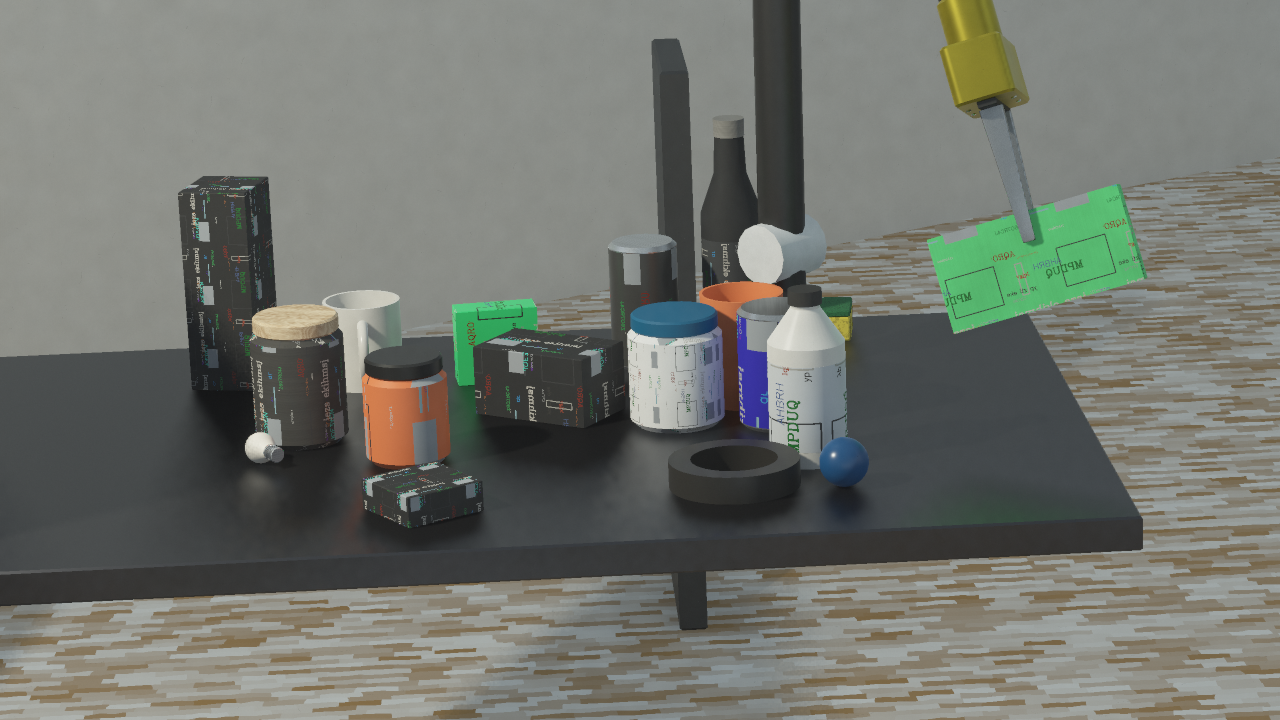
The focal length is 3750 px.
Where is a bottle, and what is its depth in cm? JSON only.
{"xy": [806, 377], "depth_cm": 325.8}
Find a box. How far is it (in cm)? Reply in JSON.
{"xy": [549, 377], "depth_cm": 343.3}
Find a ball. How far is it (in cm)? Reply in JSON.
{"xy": [844, 461], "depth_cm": 320.4}
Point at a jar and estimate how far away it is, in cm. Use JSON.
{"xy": [299, 376], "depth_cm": 337.1}
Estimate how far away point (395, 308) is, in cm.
357.3
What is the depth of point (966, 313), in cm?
335.5
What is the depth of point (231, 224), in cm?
354.9
